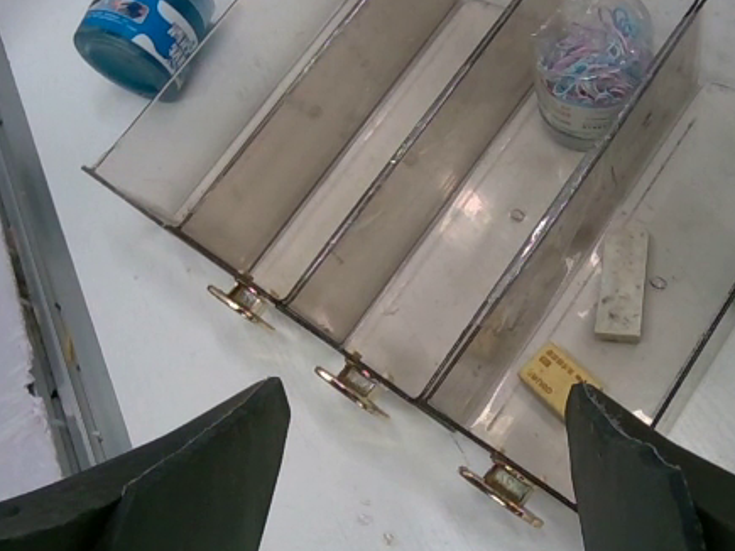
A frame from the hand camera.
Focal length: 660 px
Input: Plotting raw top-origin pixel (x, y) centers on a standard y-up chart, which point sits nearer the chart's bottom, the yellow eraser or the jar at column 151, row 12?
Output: the jar
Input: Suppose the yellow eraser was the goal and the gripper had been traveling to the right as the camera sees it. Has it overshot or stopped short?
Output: stopped short
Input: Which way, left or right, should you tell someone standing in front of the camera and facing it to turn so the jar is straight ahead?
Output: right
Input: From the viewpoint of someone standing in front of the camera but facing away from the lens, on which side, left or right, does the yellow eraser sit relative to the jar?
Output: right
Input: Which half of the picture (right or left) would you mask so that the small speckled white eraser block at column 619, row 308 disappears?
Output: right
